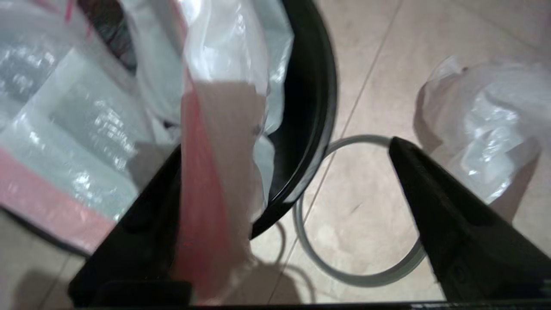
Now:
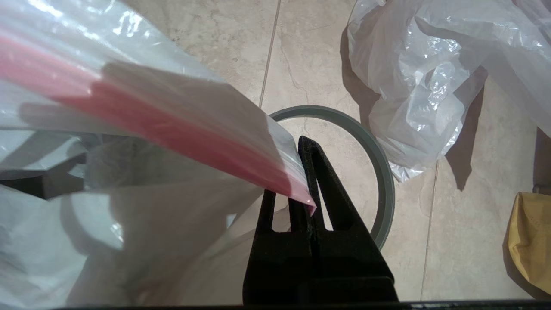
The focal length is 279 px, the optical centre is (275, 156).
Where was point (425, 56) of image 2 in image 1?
[487, 119]
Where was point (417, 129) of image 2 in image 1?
[469, 173]
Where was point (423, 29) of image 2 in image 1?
[489, 99]
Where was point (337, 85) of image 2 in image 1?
[407, 127]
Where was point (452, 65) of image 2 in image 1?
[508, 130]
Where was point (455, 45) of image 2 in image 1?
[513, 116]
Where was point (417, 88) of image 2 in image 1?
[475, 142]
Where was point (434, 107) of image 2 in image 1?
[486, 159]
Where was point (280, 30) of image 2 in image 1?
[372, 76]
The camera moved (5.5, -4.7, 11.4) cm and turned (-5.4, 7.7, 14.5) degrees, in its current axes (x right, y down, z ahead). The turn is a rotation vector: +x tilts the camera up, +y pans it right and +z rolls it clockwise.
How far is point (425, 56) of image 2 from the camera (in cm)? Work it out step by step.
In image 1: (487, 119)
Lens distortion: small
Corrected for the turn = (487, 119) rotated by (5.4, -7.7, -14.5) degrees = (420, 52)
Shift in x = 420 - 425 = -5 px, too small to triangulate
Depth by eye ≈ 29.1 cm
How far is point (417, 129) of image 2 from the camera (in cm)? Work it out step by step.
In image 1: (469, 173)
Lens distortion: small
Corrected for the turn = (469, 173) rotated by (5.4, -7.7, -14.5) degrees = (414, 106)
Shift in y = 106 - 129 = -23 px
Pixels from centre = 106 - 156 = -50 px
Depth = (focal length * move down - pixels from centre * move ahead) / shift = (279 * (-4.7) - (-50) * 11.4) / (-23) = (-1311.3 - (-570)) / (-23) = -741.3 / (-23) = 32.2 cm
